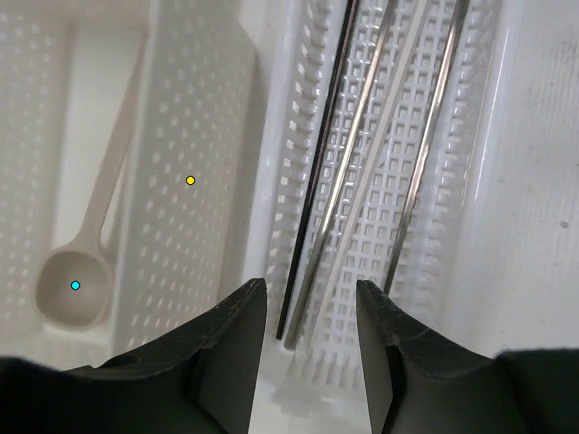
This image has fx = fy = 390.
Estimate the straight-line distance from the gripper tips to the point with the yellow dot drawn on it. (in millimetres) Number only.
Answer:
72
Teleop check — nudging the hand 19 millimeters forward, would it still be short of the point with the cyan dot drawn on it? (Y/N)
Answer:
Y
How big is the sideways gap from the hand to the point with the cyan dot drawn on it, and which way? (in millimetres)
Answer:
138 to the left
